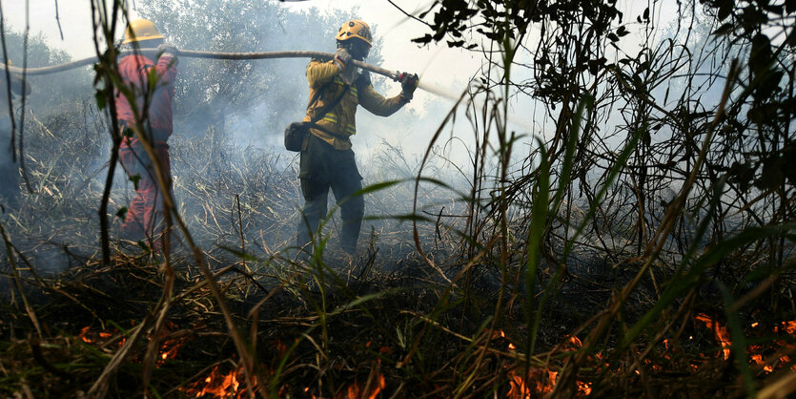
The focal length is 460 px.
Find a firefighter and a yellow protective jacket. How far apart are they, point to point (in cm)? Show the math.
Firefighter: pixel (338, 132), depth ~ 336.4 cm
Yellow protective jacket: pixel (346, 106), depth ~ 343.4 cm
Offset in the image plane ~ 20.7 cm
Depth offset = 343.4 - 336.4 = 7.0 cm
Straight-line distance = sqrt(offset in the image plane**2 + depth offset**2) = sqrt(20.7**2 + 7.0**2) = 21.9 cm
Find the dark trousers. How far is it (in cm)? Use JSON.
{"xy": [317, 188], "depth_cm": 336.7}
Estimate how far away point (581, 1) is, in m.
1.48
